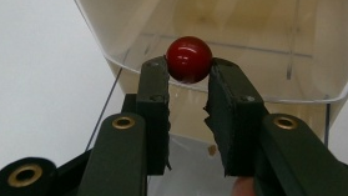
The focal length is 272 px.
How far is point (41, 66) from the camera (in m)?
0.319
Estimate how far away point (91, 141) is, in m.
0.242
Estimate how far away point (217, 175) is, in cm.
20.3
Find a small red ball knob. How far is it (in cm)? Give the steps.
Pixel: (188, 59)
Edges: (189, 36), (189, 83)
Size in pixels = 83 − 36 = 47 px
Actual size ≈ 1.8 cm
Depth = focal length × actual size / size in pixels = 272 × 1.8 / 47 = 10.4 cm
